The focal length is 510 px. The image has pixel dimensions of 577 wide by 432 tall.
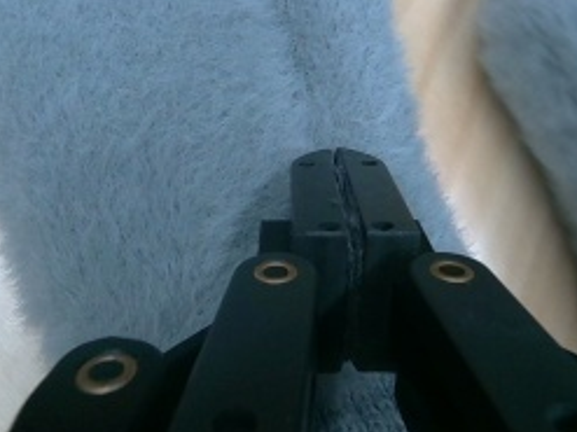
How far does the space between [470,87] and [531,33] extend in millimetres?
25

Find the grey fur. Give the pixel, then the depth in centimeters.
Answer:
[141, 122], 11.1 centimeters

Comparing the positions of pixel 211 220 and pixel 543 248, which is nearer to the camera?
pixel 211 220

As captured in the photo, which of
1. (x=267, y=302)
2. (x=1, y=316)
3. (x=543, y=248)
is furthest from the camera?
(x=543, y=248)

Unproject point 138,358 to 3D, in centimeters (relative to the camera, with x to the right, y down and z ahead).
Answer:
(-1.9, 1.8, 6.3)

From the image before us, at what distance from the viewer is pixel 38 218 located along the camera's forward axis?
0.10 m

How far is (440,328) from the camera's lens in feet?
0.21

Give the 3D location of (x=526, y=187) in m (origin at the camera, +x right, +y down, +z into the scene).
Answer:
(0.066, -0.008, 0.138)

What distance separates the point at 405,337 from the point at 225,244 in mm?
43

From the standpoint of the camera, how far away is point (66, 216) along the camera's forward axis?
0.10m

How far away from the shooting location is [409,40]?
0.15m

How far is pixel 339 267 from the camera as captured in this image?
0.08 metres

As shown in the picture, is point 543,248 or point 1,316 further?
point 543,248

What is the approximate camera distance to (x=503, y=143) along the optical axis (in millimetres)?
141

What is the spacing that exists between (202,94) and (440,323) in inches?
3.01

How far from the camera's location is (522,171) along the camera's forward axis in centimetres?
13.9

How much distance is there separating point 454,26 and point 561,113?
0.157 ft

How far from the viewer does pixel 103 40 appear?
116 mm
